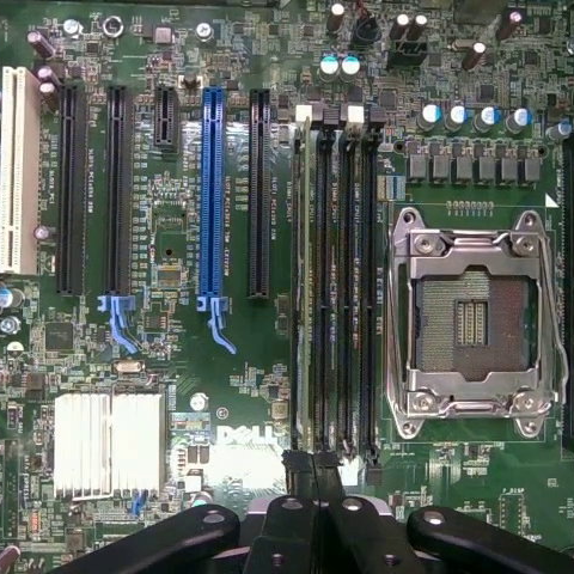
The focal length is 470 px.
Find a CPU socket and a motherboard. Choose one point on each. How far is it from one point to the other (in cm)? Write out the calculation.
CPU socket: at (475, 349), depth ~ 21.1 cm
Motherboard: at (262, 227), depth ~ 20.9 cm
Gap across the image ~ 11.0 cm
Depth gap = 21.1 - 20.9 = 0.2 cm
Distance = sqrt(gap across the image**2 + depth gap**2) = sqrt(11.0**2 + 0.2**2) = 11.0 cm
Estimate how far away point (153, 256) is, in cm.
20.9
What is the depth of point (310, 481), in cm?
11.7
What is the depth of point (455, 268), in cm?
20.6
